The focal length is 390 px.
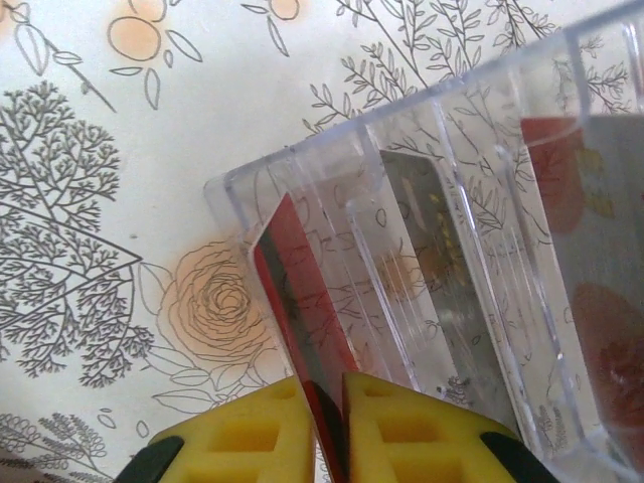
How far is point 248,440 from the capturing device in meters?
0.072

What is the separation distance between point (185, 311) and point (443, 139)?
9.6cm

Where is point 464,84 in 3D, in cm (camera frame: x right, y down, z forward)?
(4.6, -5.2, 13.0)

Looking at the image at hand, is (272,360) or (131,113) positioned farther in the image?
(272,360)

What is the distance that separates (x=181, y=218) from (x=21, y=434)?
0.075 metres

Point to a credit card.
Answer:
[302,293]

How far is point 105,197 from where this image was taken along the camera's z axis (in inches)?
4.21

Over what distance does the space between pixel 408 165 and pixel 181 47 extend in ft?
0.239

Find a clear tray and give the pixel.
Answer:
[473, 150]

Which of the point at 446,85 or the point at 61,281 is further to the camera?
the point at 446,85

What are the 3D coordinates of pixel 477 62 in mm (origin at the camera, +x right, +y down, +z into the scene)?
(51, -60, 131)

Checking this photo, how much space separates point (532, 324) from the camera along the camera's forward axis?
135mm

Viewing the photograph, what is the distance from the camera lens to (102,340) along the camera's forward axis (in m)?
0.112

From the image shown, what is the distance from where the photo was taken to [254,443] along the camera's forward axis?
72mm

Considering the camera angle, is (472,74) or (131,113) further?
(472,74)

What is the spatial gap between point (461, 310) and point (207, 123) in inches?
3.88

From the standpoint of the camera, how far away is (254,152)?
116 mm

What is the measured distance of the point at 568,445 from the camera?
0.142 m

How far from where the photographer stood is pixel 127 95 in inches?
4.13
